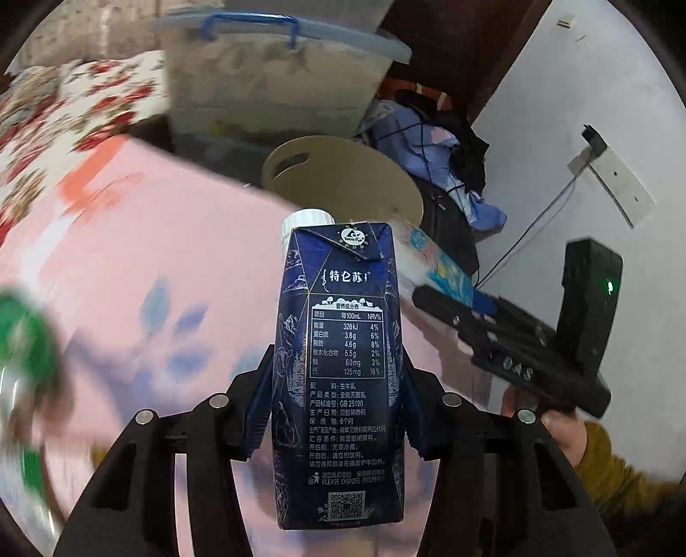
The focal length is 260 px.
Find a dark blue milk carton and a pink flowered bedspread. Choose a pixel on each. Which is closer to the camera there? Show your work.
Dark blue milk carton: at (339, 368), depth: about 8.8 cm
Pink flowered bedspread: at (172, 258), depth: about 18.9 cm
Compare the depths: 8.8 < 18.9
Closer to the camera: dark blue milk carton
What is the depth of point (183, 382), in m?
0.15
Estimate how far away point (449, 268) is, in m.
0.19
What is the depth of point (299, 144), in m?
0.34
